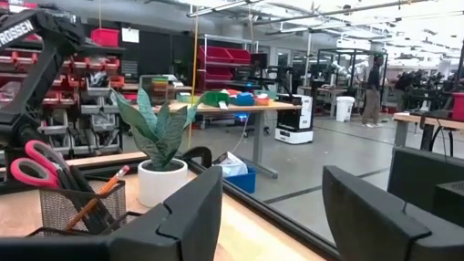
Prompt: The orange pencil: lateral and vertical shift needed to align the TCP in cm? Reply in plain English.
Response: 18.5 cm left and 15.0 cm down to line up with the orange pencil.

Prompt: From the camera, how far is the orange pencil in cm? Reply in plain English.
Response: The orange pencil sits about 38.7 cm away.

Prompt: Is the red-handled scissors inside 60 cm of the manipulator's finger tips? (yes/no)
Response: yes

